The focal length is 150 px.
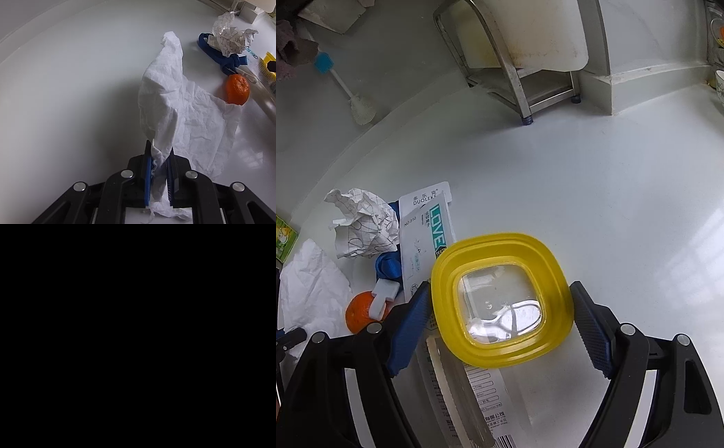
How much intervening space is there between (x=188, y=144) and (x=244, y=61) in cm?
15.3

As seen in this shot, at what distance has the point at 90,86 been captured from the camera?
0.611 feet

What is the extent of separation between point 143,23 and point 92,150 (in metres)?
0.228

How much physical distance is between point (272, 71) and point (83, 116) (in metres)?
0.280

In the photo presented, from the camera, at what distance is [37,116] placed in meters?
0.168

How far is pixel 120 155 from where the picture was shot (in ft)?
0.496

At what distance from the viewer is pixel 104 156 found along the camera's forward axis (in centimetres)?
15.1

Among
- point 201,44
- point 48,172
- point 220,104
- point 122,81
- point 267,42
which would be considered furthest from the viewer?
point 267,42

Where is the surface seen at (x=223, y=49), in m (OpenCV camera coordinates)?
(0.119, -0.089, 0.180)

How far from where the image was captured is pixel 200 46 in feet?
0.710

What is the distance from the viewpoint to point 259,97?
7.21 inches

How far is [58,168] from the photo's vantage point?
143 millimetres

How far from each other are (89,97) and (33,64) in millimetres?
138

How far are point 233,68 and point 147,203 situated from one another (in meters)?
0.209

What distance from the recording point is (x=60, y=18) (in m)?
0.253

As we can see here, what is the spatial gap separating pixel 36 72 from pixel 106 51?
11.8 cm

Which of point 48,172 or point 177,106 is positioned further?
point 48,172

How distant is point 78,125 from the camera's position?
0.540 ft

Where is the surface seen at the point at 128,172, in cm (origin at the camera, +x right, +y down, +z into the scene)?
(-0.6, 3.4, 8.2)

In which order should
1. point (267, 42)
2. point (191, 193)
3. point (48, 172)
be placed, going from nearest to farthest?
point (191, 193)
point (48, 172)
point (267, 42)

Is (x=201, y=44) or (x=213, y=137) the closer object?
(x=213, y=137)

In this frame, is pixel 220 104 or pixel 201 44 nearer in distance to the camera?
pixel 220 104

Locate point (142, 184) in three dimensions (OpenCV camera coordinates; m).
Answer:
(0.001, 0.039, 0.077)
